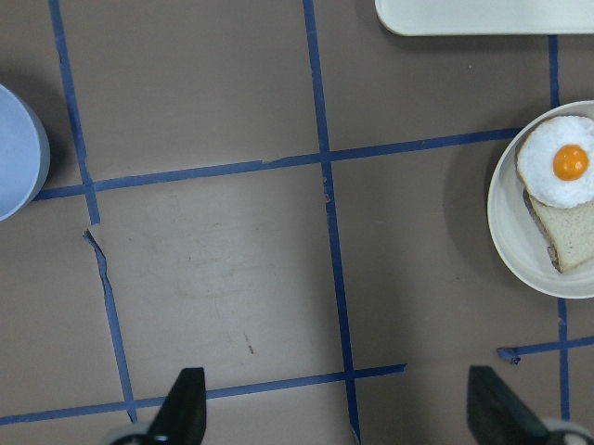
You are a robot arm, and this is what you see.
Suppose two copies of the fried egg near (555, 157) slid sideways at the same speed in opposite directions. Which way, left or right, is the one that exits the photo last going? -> left
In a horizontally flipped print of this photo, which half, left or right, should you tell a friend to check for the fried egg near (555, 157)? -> left
